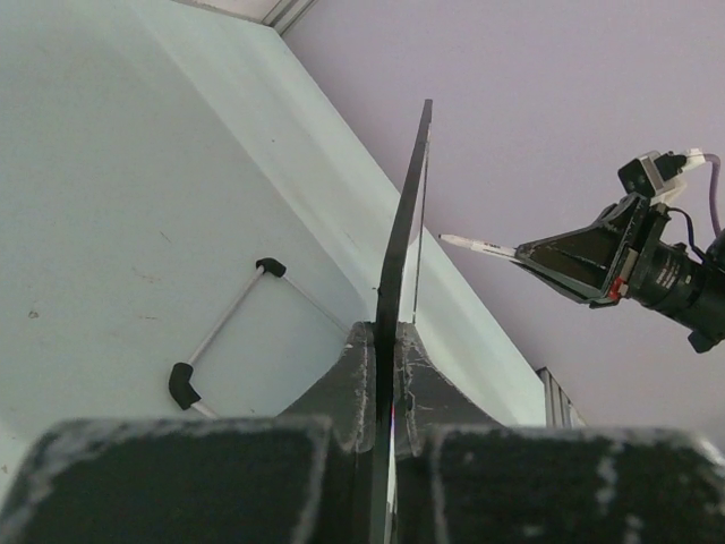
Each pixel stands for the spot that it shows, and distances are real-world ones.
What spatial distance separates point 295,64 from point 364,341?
2.333 feet

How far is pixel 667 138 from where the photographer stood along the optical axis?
66.2 centimetres

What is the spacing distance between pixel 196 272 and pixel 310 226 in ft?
0.567

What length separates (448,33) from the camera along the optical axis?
70.9 cm

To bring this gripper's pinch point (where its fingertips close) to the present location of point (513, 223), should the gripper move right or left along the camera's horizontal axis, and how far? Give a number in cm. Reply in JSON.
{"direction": "right", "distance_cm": 23.4}

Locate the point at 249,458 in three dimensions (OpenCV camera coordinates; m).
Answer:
(-0.008, 0.013, 0.033)

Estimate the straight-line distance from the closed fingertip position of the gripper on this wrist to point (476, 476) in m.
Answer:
0.118

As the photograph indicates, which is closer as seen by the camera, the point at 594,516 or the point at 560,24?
the point at 594,516

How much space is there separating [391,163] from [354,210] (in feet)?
0.757

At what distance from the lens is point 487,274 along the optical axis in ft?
2.658

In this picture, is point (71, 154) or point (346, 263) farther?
point (346, 263)

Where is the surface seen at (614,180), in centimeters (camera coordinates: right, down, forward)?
(37.5, -13.6, 69.9)

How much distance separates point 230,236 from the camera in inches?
15.35

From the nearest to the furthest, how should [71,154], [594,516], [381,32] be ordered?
[594,516] < [71,154] < [381,32]

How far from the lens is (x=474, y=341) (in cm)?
66.0

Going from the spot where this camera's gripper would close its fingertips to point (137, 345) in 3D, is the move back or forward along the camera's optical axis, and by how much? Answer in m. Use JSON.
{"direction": "forward", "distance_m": 0.128}

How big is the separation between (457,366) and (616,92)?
45.2 cm

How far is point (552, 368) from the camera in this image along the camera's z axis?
0.834 m

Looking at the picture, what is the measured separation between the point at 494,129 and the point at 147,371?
620 mm

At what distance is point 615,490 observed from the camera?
0.030m

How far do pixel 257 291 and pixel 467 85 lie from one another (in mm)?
513

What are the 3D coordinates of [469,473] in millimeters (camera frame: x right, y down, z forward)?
(7, 13, 32)

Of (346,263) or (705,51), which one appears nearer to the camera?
(346,263)

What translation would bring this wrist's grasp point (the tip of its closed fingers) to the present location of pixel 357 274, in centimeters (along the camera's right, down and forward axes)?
(-1.3, -1.6, 36.2)

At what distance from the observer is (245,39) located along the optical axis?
0.646m

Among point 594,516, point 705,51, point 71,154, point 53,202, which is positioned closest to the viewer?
point 594,516

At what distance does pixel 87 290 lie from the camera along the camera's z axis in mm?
273
